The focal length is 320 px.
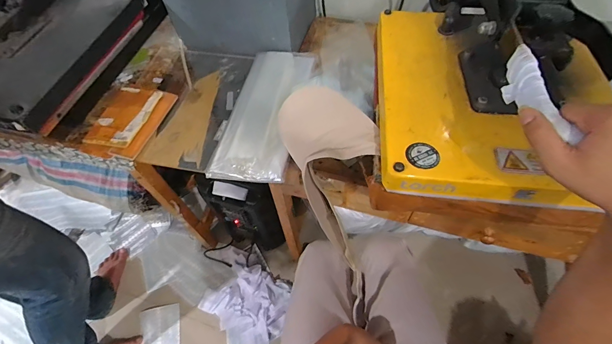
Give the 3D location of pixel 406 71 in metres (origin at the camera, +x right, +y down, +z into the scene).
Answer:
(0.161, -0.161, 0.510)

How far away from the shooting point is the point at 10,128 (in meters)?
0.560

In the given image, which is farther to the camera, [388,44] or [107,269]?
[107,269]

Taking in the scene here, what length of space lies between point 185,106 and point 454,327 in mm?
1134

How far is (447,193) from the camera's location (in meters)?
0.418

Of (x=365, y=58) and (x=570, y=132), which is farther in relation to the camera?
(x=365, y=58)

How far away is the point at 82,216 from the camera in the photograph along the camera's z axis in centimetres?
141.2

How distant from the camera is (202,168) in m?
0.629

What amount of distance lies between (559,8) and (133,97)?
0.797m

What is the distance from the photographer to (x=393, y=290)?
25.30 inches

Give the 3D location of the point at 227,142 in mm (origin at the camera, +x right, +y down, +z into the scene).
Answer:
(-163, -62, 662)

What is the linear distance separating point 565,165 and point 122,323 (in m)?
1.396

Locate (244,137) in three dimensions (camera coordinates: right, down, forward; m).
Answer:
(-0.129, -0.071, 0.662)

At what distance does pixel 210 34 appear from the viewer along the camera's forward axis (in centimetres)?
81.2

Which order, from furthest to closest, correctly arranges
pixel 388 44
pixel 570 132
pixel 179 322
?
pixel 179 322, pixel 388 44, pixel 570 132

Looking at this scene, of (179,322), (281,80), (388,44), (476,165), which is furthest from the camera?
(179,322)

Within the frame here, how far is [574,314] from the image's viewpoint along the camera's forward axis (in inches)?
13.30

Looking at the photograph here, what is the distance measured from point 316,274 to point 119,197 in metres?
0.939

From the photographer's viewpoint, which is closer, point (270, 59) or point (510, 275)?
point (270, 59)

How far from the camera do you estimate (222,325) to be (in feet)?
3.889

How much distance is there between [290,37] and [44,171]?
3.720 ft

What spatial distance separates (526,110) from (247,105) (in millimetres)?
534

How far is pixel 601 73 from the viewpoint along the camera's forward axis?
39.4cm
